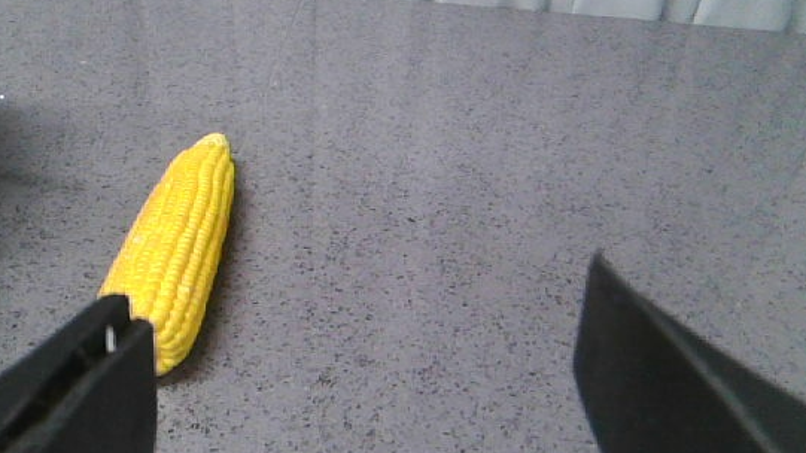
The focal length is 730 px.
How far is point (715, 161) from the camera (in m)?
0.55
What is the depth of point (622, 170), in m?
0.53
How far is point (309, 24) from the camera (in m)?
0.71
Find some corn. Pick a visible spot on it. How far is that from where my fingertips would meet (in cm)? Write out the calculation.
Where the fingertips would meet: at (366, 340), depth ≈ 11.7 cm
Corn: at (164, 267), depth ≈ 35.5 cm
Ahead = object depth - fingertip depth = 35.5 - 11.7 = 23.8 cm
Right of the fingertips ≈ -9.1 cm
Down from the fingertips ≈ 3.0 cm
Distance = sqrt(ahead^2 + right^2 + down^2) = sqrt(23.8^2 + (-9.1)^2 + 3.0^2) = 25.7 cm
